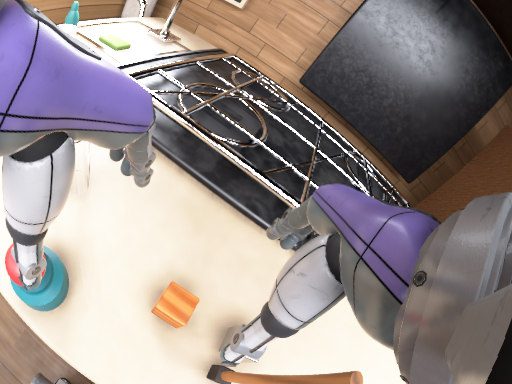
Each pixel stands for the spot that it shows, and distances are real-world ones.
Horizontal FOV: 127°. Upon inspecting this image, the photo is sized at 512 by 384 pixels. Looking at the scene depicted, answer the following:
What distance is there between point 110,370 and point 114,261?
0.17 m

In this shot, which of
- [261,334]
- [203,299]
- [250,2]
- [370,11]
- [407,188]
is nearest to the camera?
[261,334]

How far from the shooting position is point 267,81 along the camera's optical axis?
1.02 metres

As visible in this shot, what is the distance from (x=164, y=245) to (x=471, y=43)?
1.75 metres

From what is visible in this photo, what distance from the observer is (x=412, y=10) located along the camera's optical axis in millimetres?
782

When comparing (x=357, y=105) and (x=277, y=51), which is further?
(x=277, y=51)

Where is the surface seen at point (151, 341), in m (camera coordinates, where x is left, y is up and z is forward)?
(0.150, -0.214, 0.259)

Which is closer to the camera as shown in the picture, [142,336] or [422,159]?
[142,336]

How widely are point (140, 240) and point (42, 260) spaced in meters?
0.28

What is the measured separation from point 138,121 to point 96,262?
306 millimetres

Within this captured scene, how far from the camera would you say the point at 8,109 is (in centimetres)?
2.8

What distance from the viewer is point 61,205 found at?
0.205 ft

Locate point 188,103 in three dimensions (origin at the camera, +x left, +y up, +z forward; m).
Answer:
(0.188, 0.247, 0.593)

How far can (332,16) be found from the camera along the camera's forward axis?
113.1 centimetres

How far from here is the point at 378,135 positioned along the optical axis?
1290 millimetres

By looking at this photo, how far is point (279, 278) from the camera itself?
0.10 meters

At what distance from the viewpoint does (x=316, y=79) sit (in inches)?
48.55

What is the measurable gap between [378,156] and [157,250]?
1683 millimetres

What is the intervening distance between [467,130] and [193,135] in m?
1.62

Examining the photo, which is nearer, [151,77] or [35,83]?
[35,83]

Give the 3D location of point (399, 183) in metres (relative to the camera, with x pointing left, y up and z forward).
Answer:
(-1.165, 0.069, 1.626)

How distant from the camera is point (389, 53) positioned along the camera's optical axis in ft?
3.24

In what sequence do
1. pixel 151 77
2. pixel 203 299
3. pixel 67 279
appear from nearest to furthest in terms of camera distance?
1. pixel 67 279
2. pixel 203 299
3. pixel 151 77
